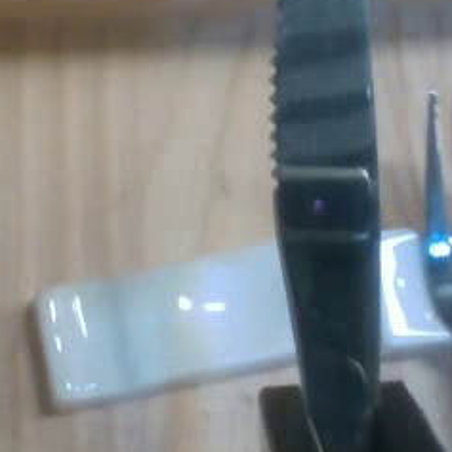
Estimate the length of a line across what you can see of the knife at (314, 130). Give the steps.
Physical size ≈ 1.4 cm
Endpoints: (274, 132), (375, 128)
Size in pixels = √((375 − 274)² + (132 − 128)²) = 101 px
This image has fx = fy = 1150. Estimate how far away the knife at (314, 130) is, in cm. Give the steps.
Depth = focal length × physical size ÷ size in pixels = 1150 × 1.4 ÷ 101 = 15.9 cm
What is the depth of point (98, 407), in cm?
31.5
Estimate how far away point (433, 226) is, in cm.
30.2
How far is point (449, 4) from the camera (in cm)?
33.9
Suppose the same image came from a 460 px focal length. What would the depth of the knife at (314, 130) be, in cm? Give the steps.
Depth = focal length × physical size ÷ size in pixels = 460 × 1.4 ÷ 101 = 6.4 cm
